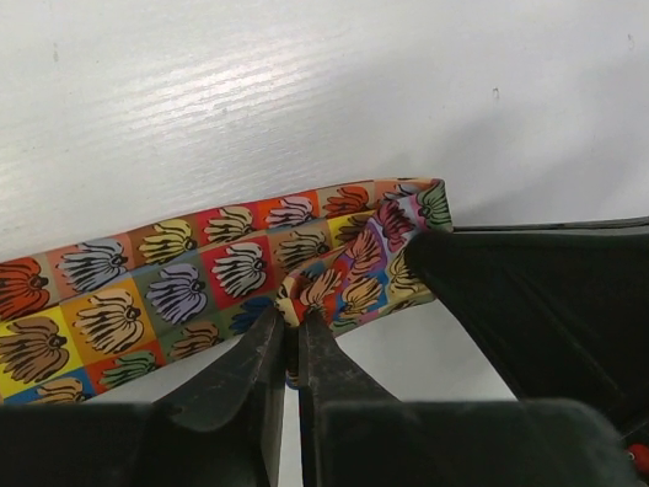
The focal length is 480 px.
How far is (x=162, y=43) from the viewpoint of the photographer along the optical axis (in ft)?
0.49

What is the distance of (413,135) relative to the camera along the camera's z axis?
0.19m

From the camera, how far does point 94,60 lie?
0.14 m

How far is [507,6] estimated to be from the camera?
0.21 meters

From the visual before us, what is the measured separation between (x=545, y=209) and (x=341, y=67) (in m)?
0.12

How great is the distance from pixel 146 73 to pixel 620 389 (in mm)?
164

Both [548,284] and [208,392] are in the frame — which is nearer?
[208,392]

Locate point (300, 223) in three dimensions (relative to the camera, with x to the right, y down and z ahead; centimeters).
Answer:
(-0.9, -0.7, 17.4)

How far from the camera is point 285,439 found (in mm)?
184

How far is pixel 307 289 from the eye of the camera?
149 mm

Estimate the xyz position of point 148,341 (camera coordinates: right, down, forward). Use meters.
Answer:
(-0.057, 0.032, 0.153)

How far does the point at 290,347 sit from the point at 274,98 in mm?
84

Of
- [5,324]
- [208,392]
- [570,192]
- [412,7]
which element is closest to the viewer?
[208,392]

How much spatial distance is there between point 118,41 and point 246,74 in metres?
0.04

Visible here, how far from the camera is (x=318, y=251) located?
0.569ft

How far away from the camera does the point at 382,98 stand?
0.19m

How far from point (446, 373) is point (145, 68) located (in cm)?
17.2

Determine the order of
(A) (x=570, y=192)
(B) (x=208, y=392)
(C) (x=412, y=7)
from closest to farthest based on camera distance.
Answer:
(B) (x=208, y=392) → (C) (x=412, y=7) → (A) (x=570, y=192)

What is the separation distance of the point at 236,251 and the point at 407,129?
8.4 centimetres

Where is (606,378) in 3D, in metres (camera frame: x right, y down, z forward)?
(0.079, 0.038, 0.133)

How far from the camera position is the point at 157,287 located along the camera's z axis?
15.3 cm

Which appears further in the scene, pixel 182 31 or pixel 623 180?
pixel 623 180
